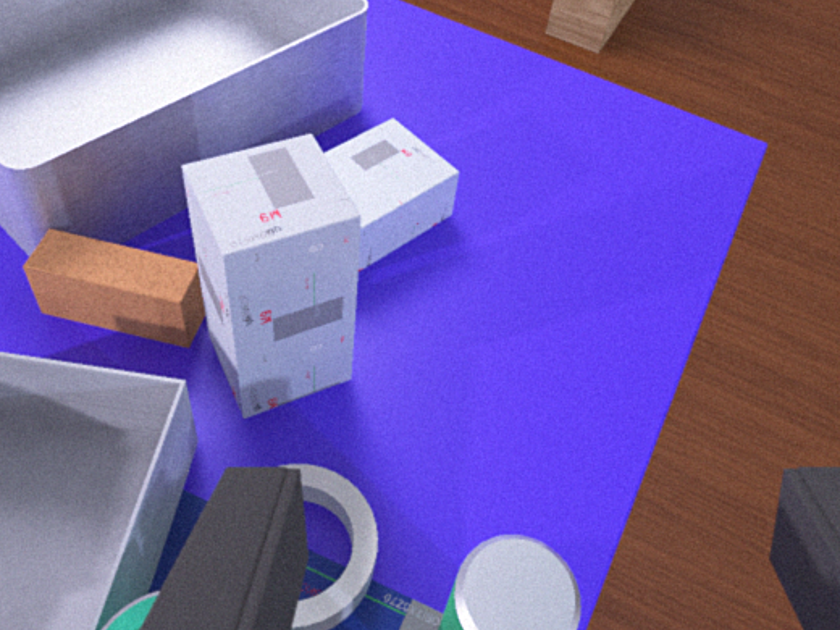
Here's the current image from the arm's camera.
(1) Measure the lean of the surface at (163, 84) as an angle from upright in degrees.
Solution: 90
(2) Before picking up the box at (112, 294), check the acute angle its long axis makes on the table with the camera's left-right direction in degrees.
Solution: 12
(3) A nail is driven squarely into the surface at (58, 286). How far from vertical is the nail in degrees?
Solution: 90
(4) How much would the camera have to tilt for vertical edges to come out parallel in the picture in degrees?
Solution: 53
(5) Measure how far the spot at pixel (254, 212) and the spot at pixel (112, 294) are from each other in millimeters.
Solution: 180
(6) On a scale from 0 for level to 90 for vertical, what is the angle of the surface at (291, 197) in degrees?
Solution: 0
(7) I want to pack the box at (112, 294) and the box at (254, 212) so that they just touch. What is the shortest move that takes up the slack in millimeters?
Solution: 11
